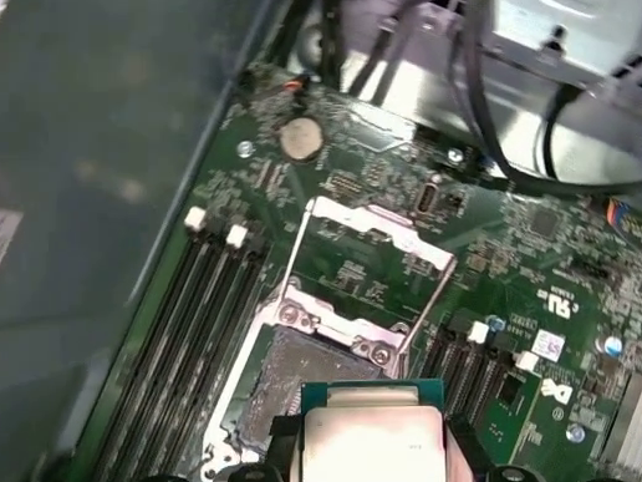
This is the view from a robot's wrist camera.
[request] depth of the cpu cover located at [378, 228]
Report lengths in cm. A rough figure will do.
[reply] Somewhere near 23 cm.
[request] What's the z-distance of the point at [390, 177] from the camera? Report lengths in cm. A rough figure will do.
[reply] It's roughly 24 cm from the lens.
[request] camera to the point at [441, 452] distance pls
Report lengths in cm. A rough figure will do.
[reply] About 15 cm from the camera.
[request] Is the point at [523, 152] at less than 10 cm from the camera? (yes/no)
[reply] no
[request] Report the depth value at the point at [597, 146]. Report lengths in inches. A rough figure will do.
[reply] The camera is 10 in from the point at [597, 146].
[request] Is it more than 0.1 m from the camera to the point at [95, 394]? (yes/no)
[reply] yes
